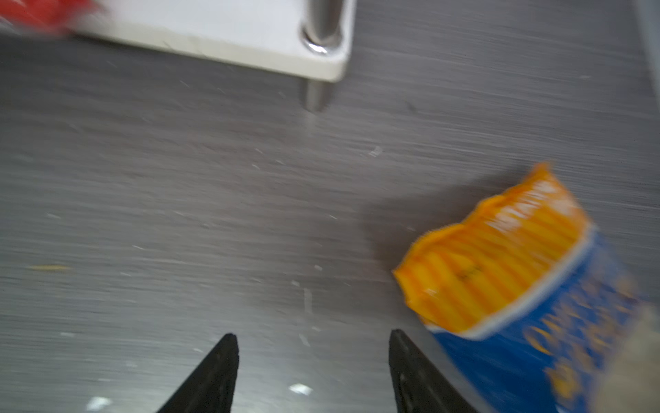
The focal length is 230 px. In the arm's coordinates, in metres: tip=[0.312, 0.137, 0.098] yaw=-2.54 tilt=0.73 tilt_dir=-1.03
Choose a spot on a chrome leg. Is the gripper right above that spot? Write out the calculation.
Chrome leg: pixel (322, 25)
Where the gripper would land: (313, 311)
Gap right in the image ≈ 0.001 m
Gap up in the image ≈ 0.158 m
Image right, in the arm's axes = (cos(yaw), sin(yaw)) = (cos(-2.54), sin(-2.54)) = (-0.824, -0.566)
Image up, in the arm's axes = (-sin(yaw), cos(yaw)) = (0.566, -0.824)
Move = gap right × image right + gap up × image up = 0.001 × (-0.824, -0.566) + 0.158 × (0.566, -0.824) = (0.089, -0.131) m
Target = tip + move = (0.312, 0.137) + (0.089, -0.131) = (0.401, 0.006) m
Distance to move = √(0.089² + (-0.131)²) = 0.158 m
Lined up (within 0.02 m)? 0.158 ≥ 0.02, so no
